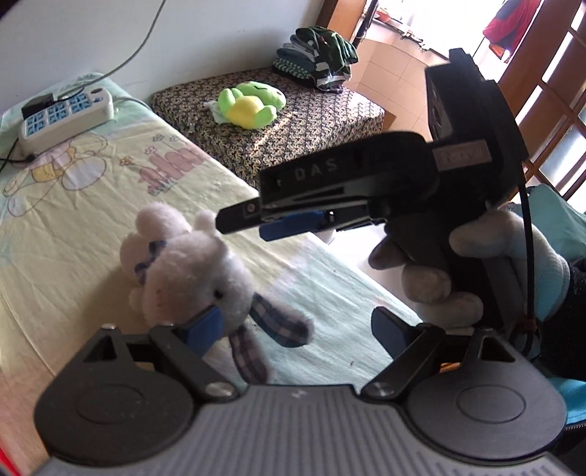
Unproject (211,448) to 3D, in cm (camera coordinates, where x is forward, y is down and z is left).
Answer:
(4.0, 4.0, 1.7)

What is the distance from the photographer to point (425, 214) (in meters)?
0.147

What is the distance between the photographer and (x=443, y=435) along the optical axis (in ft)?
0.134

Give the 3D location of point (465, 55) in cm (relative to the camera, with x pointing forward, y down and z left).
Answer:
(10.8, -11.0, -9.6)

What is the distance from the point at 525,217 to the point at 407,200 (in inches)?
2.81

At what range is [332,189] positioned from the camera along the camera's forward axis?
0.129 meters

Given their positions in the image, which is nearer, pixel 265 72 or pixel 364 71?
pixel 265 72

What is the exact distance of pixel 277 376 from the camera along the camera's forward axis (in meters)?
0.205

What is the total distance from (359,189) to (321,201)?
2.2 cm

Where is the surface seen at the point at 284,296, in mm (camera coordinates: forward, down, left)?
(251, 49, 16)

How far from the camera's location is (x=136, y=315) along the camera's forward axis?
19.5cm

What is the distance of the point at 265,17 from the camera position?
2.394 ft

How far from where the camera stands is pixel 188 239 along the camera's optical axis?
0.159 metres

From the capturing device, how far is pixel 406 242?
155 millimetres

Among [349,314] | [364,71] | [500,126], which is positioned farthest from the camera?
[364,71]

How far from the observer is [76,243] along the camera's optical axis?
20.7 centimetres

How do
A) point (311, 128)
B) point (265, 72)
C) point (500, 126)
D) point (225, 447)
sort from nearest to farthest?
1. point (225, 447)
2. point (500, 126)
3. point (311, 128)
4. point (265, 72)

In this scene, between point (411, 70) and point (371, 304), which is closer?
point (371, 304)

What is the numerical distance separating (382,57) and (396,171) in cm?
257.6

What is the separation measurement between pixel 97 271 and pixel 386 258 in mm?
250

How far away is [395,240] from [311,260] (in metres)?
0.135

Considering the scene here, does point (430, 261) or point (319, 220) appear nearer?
point (430, 261)

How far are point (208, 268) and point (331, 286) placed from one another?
147 mm
